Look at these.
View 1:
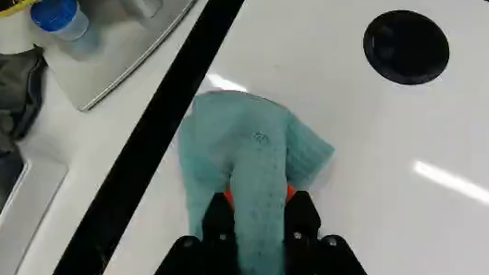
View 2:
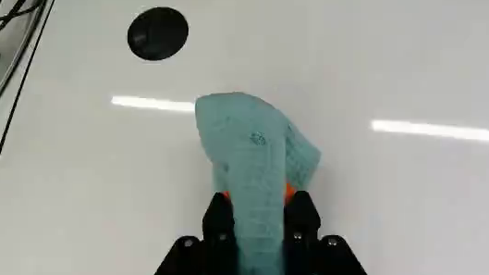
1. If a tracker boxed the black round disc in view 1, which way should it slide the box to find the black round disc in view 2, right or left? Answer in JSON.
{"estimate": "left"}
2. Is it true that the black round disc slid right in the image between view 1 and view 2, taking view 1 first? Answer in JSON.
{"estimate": "no"}
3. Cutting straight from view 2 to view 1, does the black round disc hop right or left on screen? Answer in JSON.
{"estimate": "right"}
